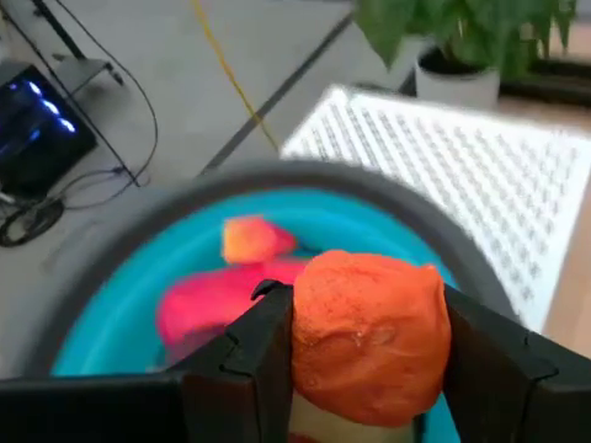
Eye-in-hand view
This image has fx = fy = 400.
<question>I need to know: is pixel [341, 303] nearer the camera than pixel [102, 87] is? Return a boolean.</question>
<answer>true</answer>
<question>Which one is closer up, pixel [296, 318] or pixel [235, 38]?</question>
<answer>pixel [296, 318]</answer>
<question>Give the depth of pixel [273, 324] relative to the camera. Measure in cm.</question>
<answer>7.9 cm</answer>
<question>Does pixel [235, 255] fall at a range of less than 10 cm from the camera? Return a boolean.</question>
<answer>false</answer>
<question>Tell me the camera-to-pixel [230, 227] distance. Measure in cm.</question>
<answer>20.4 cm</answer>
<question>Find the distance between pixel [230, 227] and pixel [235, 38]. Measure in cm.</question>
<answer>258.2 cm</answer>
